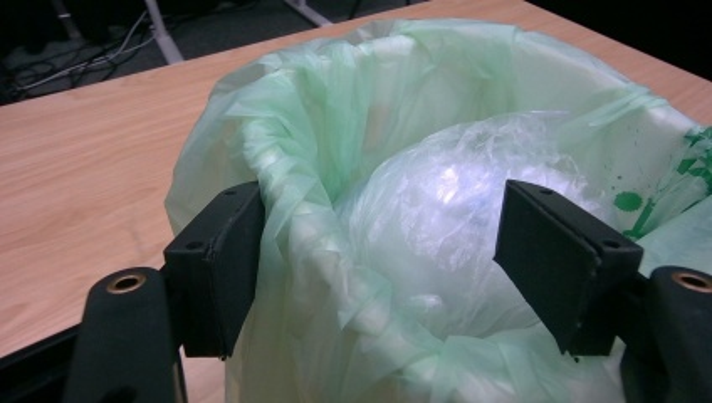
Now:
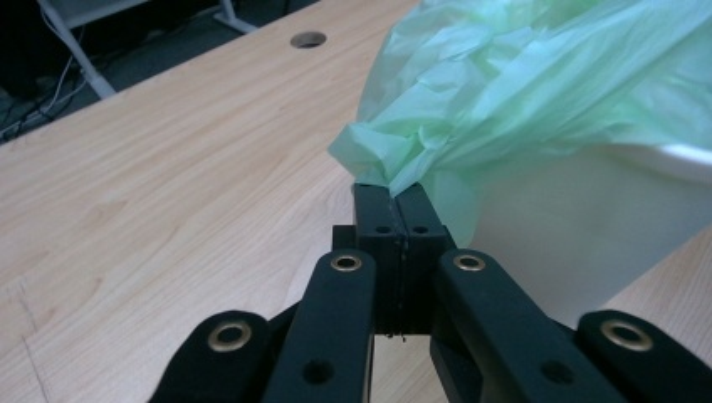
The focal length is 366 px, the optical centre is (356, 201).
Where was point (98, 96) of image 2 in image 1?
[162, 54]
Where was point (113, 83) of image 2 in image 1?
[178, 44]
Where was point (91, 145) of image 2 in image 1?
[199, 95]
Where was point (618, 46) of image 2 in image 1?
out of view
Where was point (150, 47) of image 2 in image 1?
[218, 17]
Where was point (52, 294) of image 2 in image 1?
[160, 230]
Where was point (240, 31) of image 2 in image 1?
[310, 19]
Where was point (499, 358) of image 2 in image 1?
on the gripper
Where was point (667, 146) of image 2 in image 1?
out of view
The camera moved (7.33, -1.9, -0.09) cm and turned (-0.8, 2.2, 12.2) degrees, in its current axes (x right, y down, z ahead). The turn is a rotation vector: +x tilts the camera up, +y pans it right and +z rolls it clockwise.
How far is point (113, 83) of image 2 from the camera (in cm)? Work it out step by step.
Same point in image 1: (178, 44)
Lens distortion: small
Without the rotation = (178, 44) rotated by (0.8, -2.2, -12.2) degrees = (129, 78)
Shift in x = 129 − 113 = 16 px
Pixels from centre = 129 − 356 = -227 px
Depth = (focal length × move right − pixels from centre × move ahead) ÷ shift = (366 × 7.33 − (-227) × (-0.09)) ÷ 16 = (2682.78 − 20.43) ÷ 16 = 2662.35 ÷ 16 = 166.4 cm
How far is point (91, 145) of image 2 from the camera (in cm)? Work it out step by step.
Same point in image 1: (199, 95)
Lens distortion: small
Without the rotation = (199, 95) rotated by (0.8, -2.2, -12.2) degrees = (162, 125)
Shift in x = 162 − 91 = 71 px
Pixels from centre = 162 − 356 = -194 px
Depth = (focal length × move right − pixels from centre × move ahead) ÷ shift = (366 × 7.33 − (-194) × (-0.09)) ÷ 71 = (2682.78 − 17.46) ÷ 71 = 2665.32 ÷ 71 = 37.5 cm
